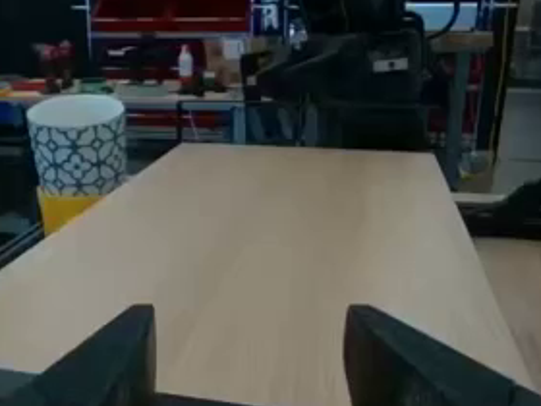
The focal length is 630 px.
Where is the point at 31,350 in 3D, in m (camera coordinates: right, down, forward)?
(-0.082, 0.050, 0.204)

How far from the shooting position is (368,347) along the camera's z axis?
96mm

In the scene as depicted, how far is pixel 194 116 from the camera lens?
3.214 metres

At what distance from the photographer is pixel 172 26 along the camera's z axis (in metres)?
4.005

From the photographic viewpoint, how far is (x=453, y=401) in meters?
0.073

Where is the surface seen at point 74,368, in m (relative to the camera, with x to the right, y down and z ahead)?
(-0.025, 0.021, 0.076)

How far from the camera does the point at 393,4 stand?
0.627 m

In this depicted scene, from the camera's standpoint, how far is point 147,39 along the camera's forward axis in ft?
12.415

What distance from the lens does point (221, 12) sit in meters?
4.100

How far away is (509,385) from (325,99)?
50.3 cm

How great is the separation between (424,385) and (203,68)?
3377mm

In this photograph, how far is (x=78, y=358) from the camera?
0.080m

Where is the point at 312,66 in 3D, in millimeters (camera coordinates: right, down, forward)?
(33, -116, 547)

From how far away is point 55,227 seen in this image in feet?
1.769
